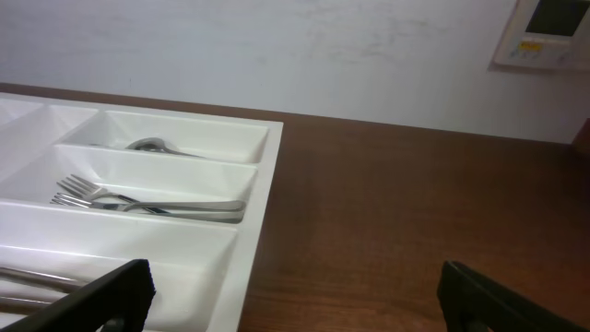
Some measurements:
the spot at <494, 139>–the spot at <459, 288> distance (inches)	24.4
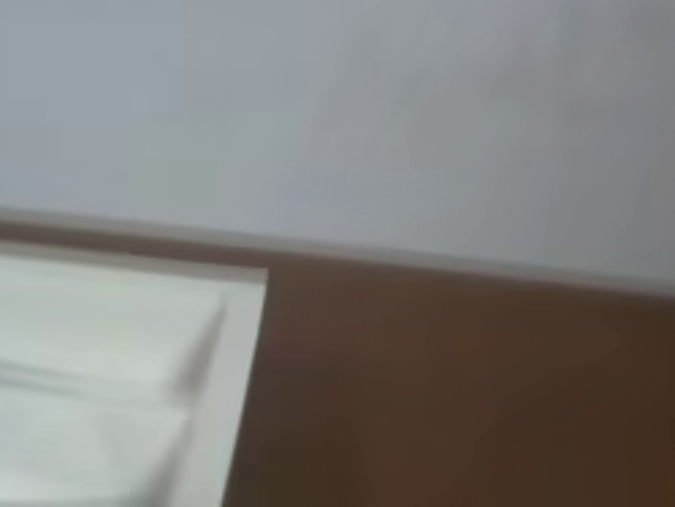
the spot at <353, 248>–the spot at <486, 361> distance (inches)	6.3
